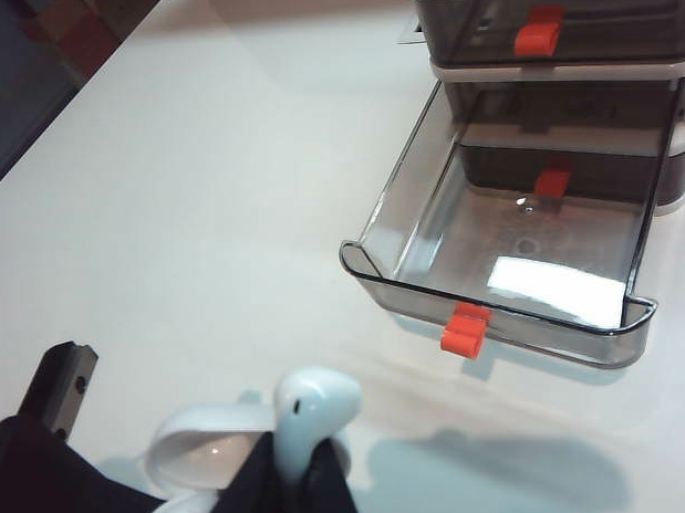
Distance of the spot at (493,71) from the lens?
25.6cm.
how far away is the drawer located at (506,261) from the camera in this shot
31.3cm.
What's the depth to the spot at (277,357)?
34.0cm.
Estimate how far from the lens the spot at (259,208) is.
43.4cm.
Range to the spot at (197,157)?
51.8cm.
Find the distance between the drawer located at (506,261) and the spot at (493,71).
11.5cm.
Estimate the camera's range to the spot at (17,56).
254.2cm.
